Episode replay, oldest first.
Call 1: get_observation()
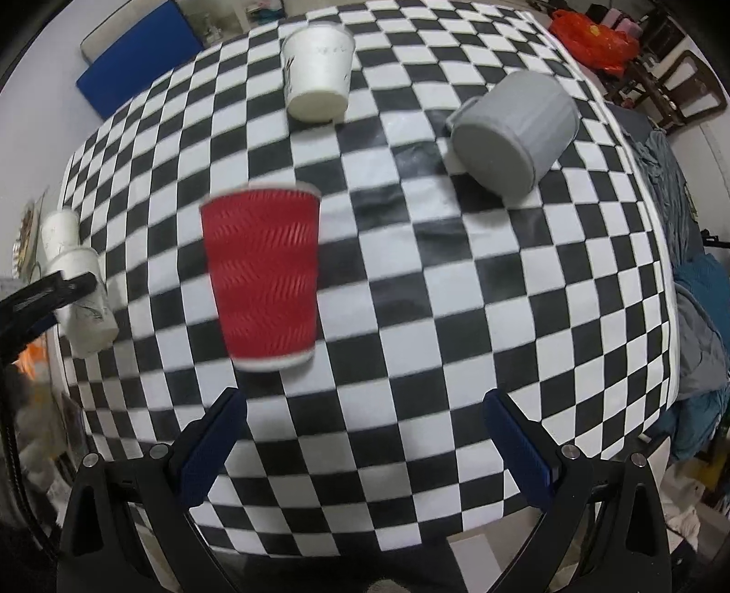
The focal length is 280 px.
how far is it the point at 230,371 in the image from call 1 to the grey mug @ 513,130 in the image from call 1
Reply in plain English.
That's roughly 303 millimetres.
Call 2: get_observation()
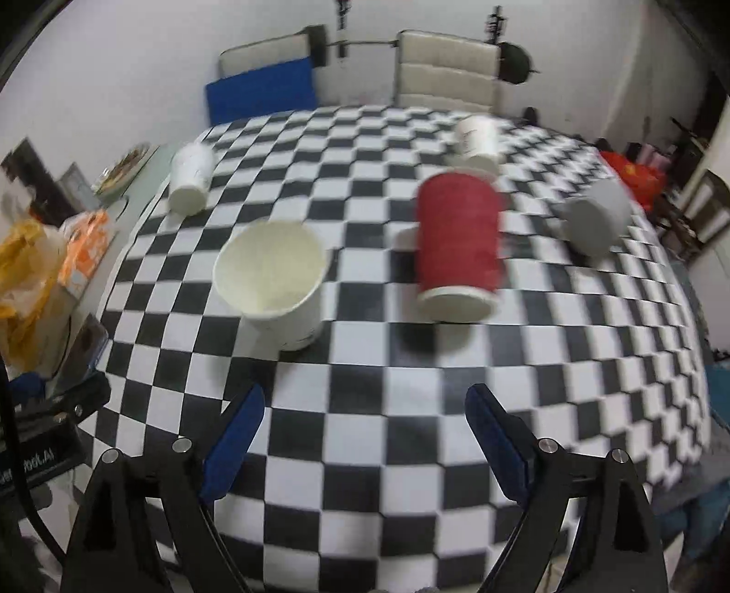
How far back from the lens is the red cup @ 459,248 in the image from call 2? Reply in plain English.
The red cup @ 459,248 in the image from call 2 sits about 202 millimetres away.
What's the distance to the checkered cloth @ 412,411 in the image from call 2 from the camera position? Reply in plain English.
About 208 millimetres from the camera.
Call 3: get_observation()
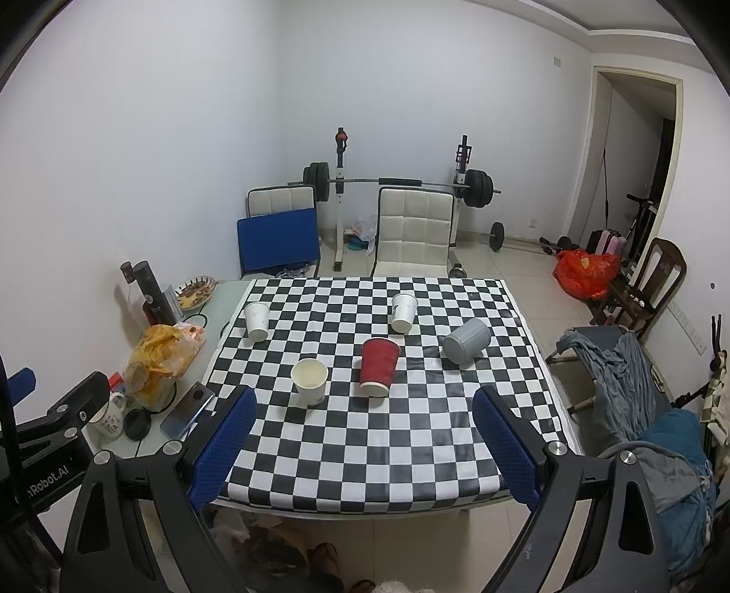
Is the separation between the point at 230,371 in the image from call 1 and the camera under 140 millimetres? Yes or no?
no
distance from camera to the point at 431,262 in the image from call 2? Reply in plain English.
Roughly 212 millimetres from the viewpoint.
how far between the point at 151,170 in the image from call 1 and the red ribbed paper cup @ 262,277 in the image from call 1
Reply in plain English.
Around 266 millimetres.
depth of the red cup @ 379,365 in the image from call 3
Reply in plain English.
Roughly 603 millimetres.
